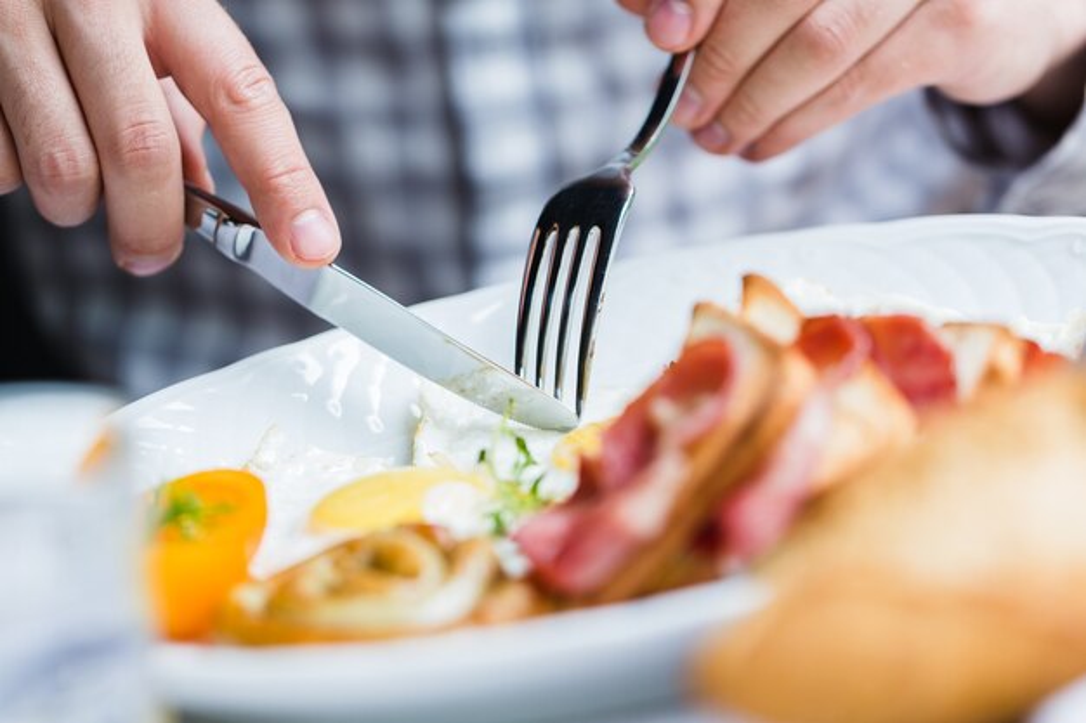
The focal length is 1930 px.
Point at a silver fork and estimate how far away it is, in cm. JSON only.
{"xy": [573, 245], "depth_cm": 54.6}
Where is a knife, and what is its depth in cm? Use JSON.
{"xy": [373, 316], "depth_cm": 50.2}
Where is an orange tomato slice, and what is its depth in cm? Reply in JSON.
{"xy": [202, 547], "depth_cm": 41.5}
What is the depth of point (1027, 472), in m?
0.350
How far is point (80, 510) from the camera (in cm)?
32.6
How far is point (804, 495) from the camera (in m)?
0.361
